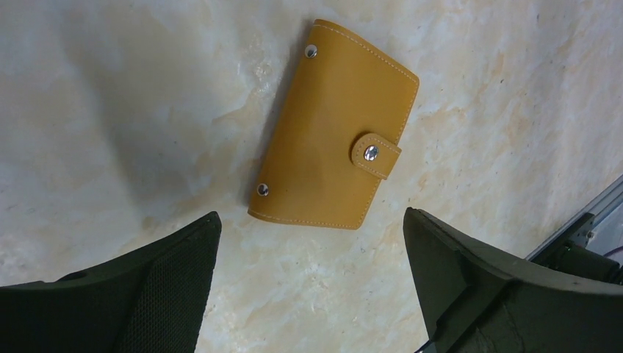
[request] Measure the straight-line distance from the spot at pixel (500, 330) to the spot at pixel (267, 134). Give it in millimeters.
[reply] I'd say 129 millimetres.
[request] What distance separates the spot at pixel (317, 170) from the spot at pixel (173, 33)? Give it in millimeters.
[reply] Roughly 92 millimetres.
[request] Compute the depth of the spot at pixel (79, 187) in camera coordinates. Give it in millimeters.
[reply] Looks like 129 millimetres.
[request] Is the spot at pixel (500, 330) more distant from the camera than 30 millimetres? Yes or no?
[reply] yes
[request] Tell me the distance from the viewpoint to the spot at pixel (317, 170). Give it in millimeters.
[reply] Depth: 173 millimetres.
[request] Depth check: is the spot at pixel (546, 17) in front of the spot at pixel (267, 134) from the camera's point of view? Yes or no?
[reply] no
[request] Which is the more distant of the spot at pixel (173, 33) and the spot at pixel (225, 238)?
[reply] The spot at pixel (225, 238), I'd say.
